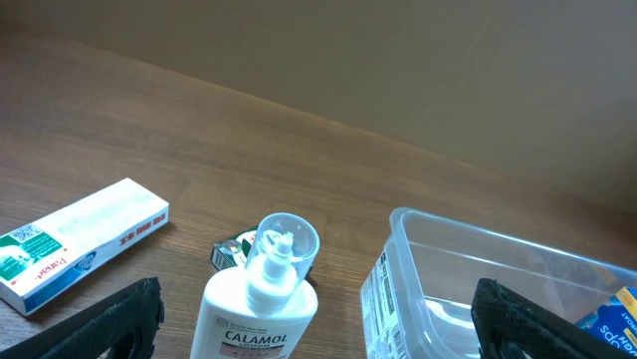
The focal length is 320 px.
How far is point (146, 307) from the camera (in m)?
0.088
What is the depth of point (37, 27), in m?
0.530
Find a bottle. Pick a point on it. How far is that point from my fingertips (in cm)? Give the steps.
Where the fingertips would meet: at (317, 294), depth ≈ 9.5 cm
Bottle: at (260, 302), depth ≈ 15.3 cm
Ahead = object depth - fingertip depth = 15.3 - 9.5 = 5.8 cm
Right of the fingertips ≈ -2.8 cm
Down from the fingertips ≈ 2.4 cm
Distance = sqrt(ahead^2 + right^2 + down^2) = sqrt(5.8^2 + (-2.8)^2 + 2.4^2) = 6.9 cm
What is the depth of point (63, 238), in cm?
22.8
